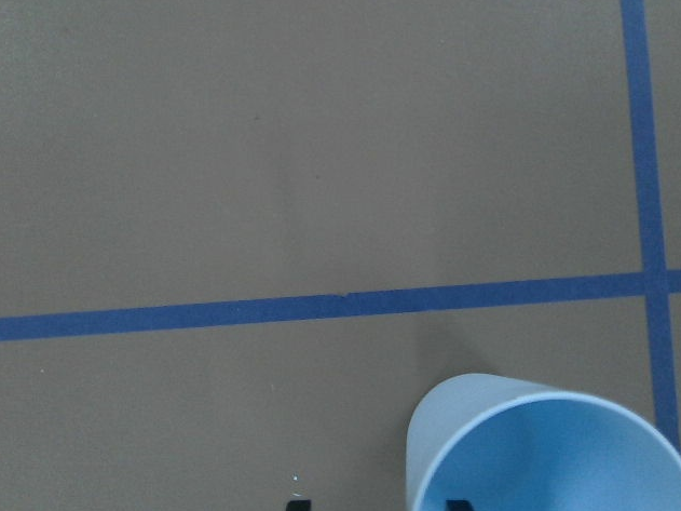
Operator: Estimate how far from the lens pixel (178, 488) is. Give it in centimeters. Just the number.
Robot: 21.4
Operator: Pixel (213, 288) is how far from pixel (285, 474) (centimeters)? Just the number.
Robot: 8.5
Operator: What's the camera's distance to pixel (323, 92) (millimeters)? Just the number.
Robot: 215
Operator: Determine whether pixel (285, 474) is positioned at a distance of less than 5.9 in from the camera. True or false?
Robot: False.
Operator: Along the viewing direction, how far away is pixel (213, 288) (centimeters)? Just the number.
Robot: 21.4
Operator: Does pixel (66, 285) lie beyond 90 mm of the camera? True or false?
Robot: True.
